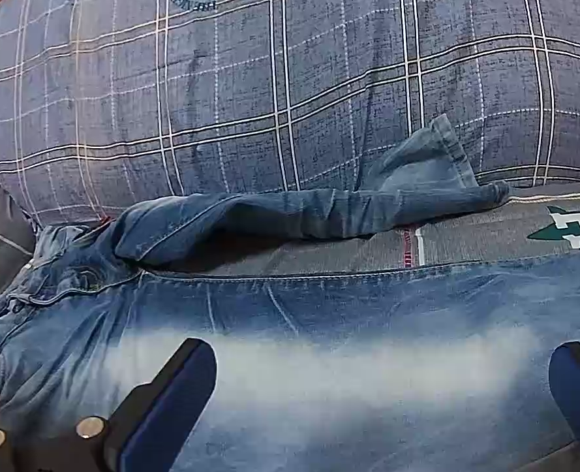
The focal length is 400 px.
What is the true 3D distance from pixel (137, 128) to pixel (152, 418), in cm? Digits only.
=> 54.5
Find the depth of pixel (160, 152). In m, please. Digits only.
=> 0.551
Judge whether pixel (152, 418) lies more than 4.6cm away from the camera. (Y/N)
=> Y
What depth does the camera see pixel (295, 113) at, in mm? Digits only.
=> 482
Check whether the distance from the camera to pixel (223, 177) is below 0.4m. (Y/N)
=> N
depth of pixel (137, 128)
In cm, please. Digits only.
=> 55.2
